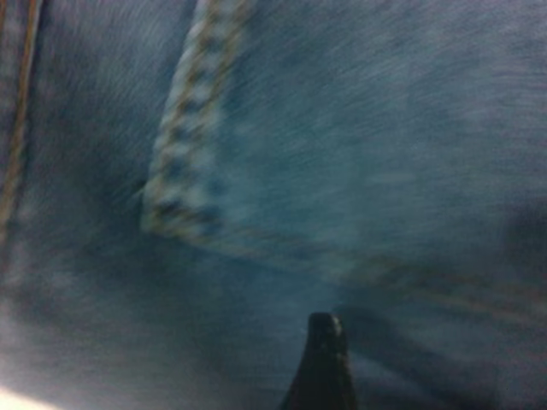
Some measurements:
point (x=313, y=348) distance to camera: 10.5 centimeters.
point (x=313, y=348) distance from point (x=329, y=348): 0.3 centimeters.
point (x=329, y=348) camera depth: 10.5 centimeters.
